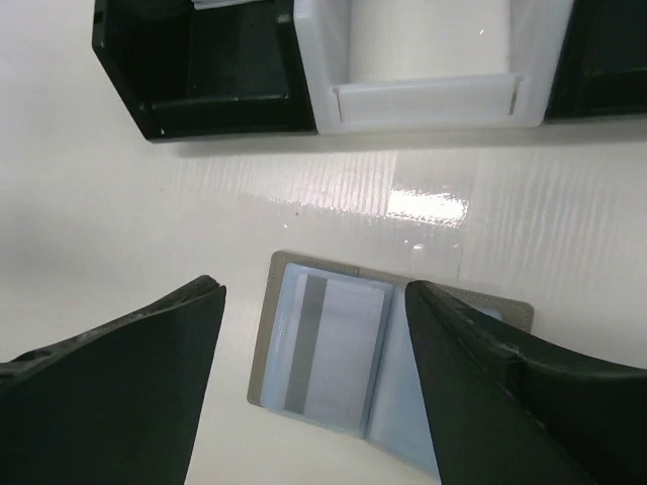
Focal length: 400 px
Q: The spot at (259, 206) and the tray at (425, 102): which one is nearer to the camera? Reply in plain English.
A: In this photo, of the spot at (259, 206) and the tray at (425, 102), the one closer to the camera is the tray at (425, 102).
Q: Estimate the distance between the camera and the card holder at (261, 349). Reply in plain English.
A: The estimated depth of the card holder at (261, 349) from the camera is 26.6 cm.
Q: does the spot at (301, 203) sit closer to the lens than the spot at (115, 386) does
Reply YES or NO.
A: NO
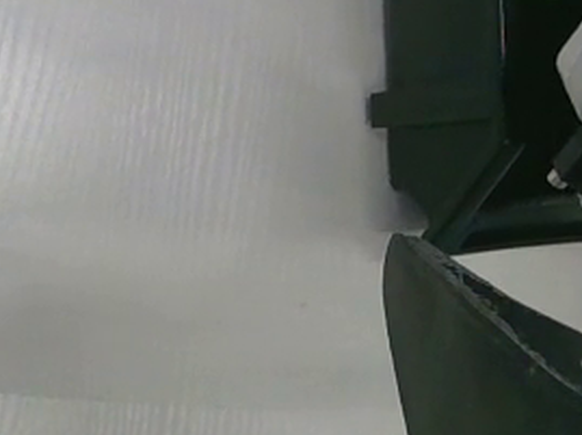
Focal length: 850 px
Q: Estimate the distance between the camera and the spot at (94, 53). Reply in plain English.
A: The estimated depth of the spot at (94, 53) from the camera is 29.5 cm.
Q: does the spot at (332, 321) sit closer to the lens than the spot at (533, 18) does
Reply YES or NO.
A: NO
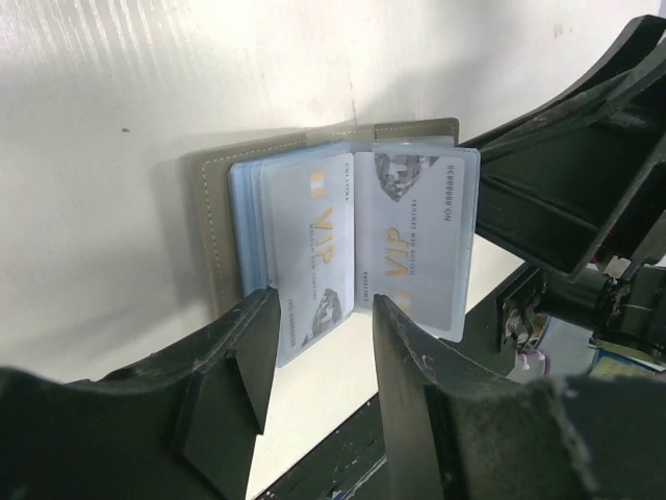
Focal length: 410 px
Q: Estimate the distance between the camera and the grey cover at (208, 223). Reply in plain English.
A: The estimated depth of the grey cover at (208, 223) from the camera is 16.5 cm.
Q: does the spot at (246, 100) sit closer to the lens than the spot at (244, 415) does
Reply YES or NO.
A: NO
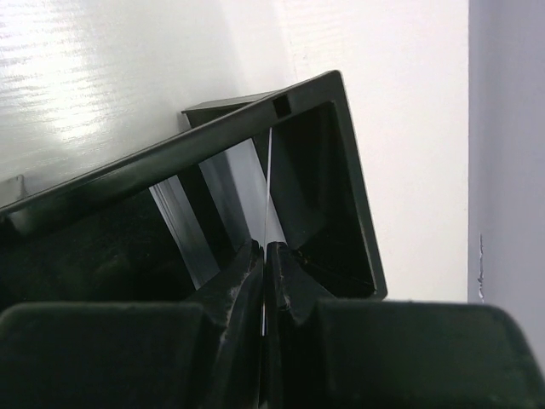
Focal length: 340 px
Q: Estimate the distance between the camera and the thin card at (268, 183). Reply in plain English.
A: The estimated depth of the thin card at (268, 183) from the camera is 20.1 cm.
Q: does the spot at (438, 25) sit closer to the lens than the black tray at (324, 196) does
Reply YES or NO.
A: NO
